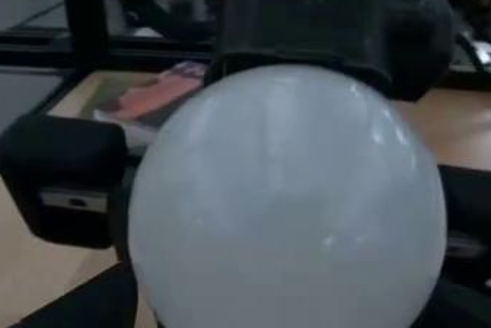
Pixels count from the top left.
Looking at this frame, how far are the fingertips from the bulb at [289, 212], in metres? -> It's 0.045 metres.
